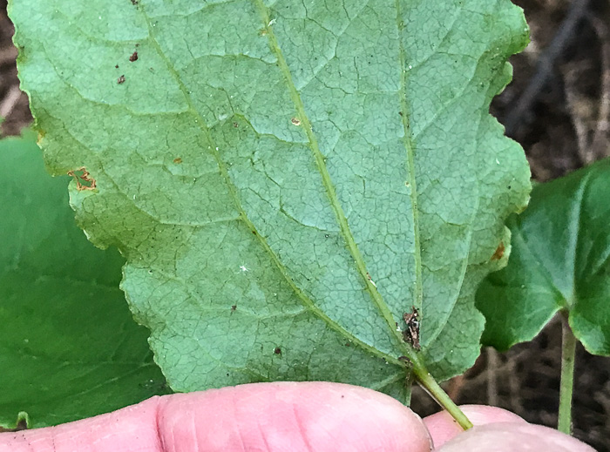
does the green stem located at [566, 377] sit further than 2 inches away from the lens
yes
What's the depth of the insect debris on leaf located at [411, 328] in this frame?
approx. 3.8 inches
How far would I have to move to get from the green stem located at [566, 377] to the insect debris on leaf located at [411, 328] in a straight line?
approx. 1.0 inches
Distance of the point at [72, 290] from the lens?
approx. 4.5 inches
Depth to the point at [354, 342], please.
approx. 3.9 inches
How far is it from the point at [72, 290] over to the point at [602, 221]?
approx. 2.6 inches
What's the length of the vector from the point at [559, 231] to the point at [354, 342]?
approx. 1.3 inches
